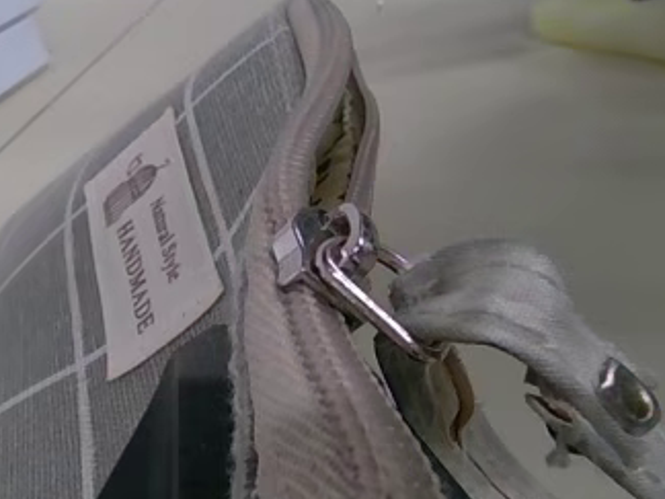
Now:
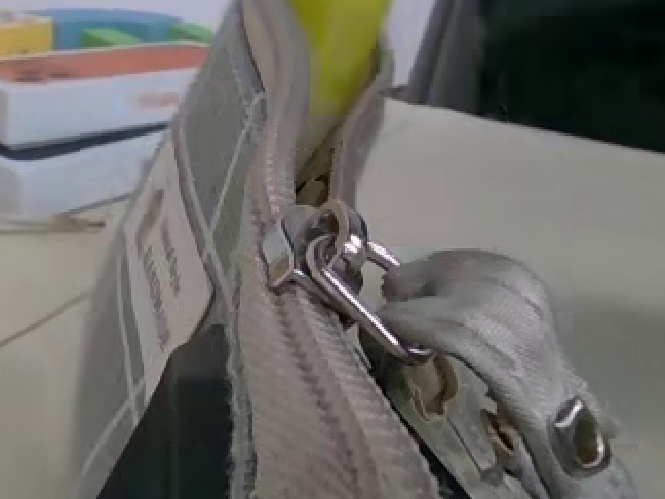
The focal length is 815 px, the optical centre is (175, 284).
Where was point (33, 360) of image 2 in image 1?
out of view
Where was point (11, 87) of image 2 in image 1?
out of view
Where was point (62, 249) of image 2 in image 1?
out of view
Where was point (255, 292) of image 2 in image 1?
moved
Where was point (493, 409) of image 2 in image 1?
on the gripper
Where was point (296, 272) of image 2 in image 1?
moved
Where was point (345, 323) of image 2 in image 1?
on the gripper
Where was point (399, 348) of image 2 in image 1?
on the gripper
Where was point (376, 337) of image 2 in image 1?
on the gripper
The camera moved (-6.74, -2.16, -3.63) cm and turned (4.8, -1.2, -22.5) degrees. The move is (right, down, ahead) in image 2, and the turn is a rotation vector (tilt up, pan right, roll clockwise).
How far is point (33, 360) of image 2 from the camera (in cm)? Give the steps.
Match in image 1: out of view, so can't triangulate
Depth ≈ 27.6 cm
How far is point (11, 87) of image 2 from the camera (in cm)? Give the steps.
Match in image 1: out of view, so can't triangulate
Depth ≈ 38.9 cm
